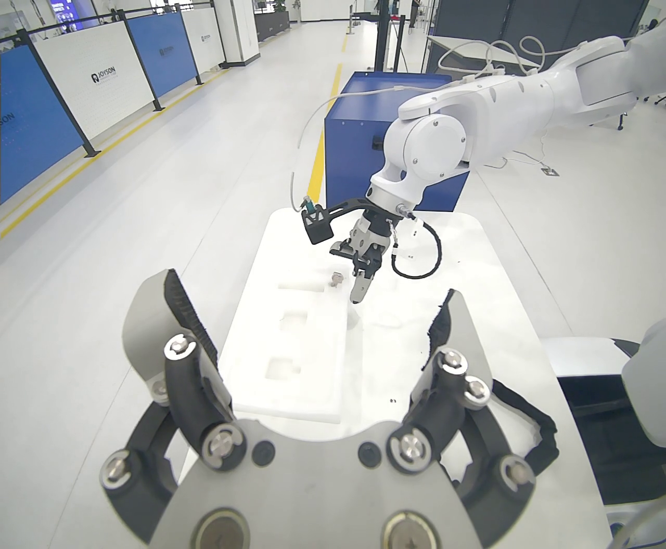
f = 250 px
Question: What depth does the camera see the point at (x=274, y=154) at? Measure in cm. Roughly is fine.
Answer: 232 cm.

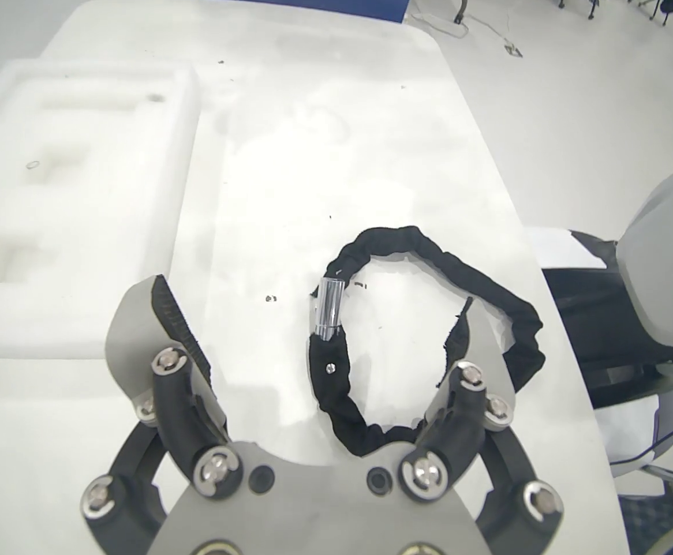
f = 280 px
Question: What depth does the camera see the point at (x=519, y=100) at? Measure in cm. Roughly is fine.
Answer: 168 cm.

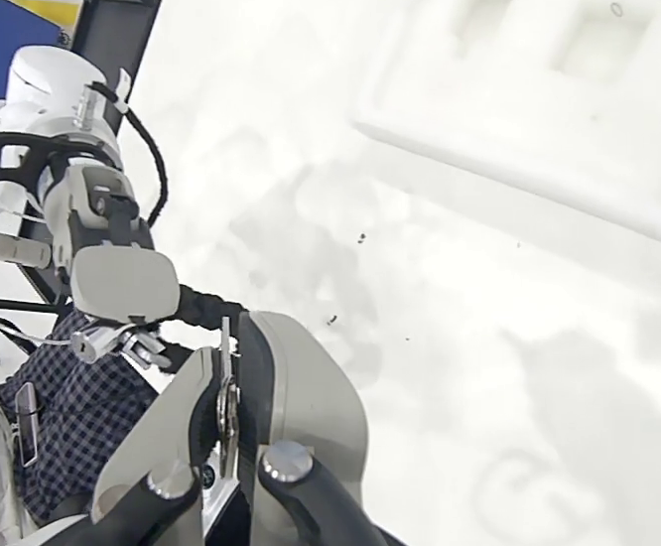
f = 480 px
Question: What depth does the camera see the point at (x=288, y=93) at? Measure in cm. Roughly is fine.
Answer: 55 cm.

